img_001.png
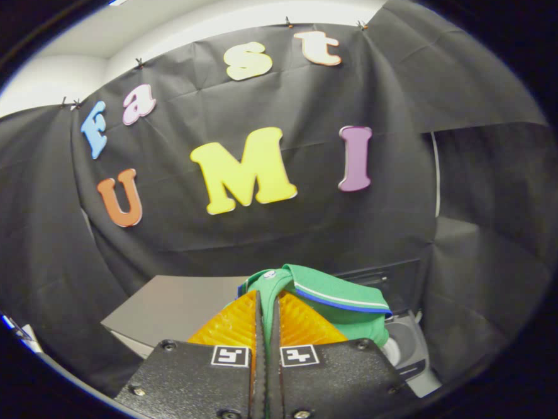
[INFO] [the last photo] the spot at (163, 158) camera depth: 28.9 inches.
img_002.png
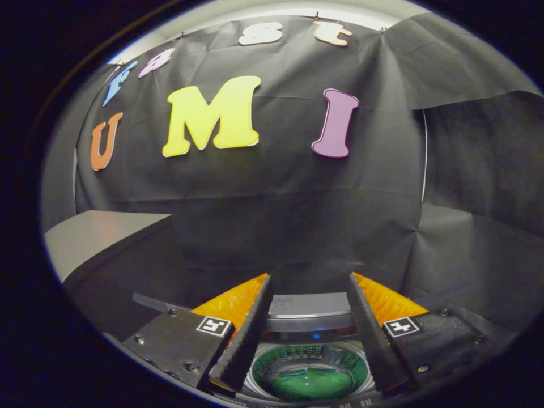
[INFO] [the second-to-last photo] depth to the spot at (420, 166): 25.7 inches.
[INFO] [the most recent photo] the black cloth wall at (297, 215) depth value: 25.4 inches.
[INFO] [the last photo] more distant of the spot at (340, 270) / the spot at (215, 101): The spot at (340, 270).
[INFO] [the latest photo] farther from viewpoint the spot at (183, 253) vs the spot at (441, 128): The spot at (183, 253).
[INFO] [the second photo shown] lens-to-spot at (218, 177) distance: 23.7 inches.
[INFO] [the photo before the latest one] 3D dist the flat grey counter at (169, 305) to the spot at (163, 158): 26.2 inches.
